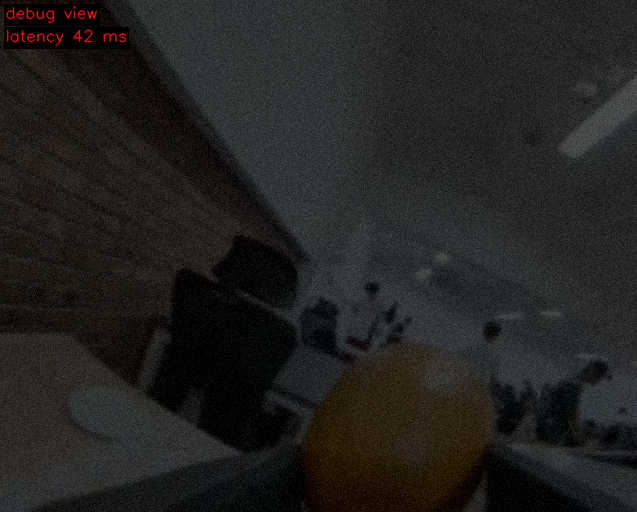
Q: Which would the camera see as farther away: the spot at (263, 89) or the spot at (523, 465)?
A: the spot at (263, 89)
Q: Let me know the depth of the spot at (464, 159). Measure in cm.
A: 296.1 centimetres
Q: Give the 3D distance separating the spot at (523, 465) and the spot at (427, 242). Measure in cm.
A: 304.7 centimetres
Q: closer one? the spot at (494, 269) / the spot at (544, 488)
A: the spot at (544, 488)
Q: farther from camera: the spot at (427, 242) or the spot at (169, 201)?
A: the spot at (427, 242)
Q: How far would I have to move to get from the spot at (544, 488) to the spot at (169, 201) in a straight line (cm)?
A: 122.5 centimetres
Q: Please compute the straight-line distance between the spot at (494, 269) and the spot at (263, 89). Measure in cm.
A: 272.1 centimetres
